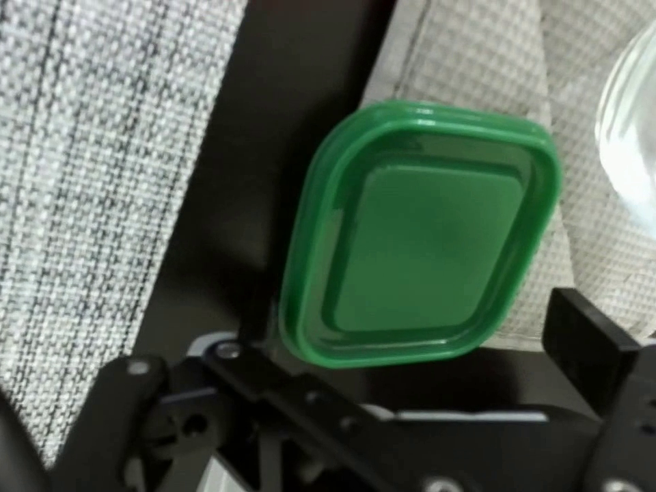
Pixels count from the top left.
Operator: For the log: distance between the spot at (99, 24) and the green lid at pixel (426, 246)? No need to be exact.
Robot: 10 cm
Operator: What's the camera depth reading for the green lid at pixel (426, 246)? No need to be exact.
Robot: 15 cm
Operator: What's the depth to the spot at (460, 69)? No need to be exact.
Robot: 14 cm
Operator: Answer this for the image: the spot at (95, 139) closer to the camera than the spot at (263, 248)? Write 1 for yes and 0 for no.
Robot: 1
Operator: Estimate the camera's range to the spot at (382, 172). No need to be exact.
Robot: 13 cm
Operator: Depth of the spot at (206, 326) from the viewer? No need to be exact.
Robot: 15 cm
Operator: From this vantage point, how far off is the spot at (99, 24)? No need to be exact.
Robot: 10 cm
